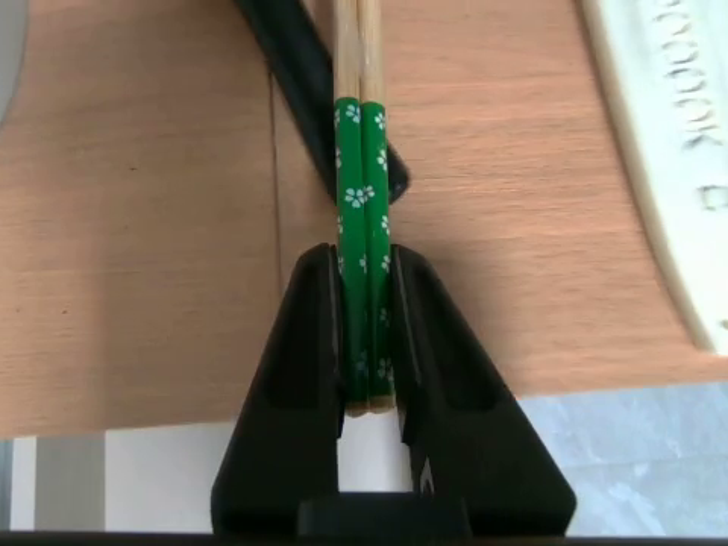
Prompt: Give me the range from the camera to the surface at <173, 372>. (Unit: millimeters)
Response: It's 141mm away.

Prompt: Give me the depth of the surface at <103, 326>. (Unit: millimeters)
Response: The camera is 141mm from the surface at <103, 326>.

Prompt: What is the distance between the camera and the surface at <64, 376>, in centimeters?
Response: About 13.8cm from the camera.

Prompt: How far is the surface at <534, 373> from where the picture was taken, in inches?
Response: Depth: 5.8in.

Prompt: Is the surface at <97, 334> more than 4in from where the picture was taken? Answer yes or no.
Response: Yes.

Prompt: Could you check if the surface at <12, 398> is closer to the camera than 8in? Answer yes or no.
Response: Yes.

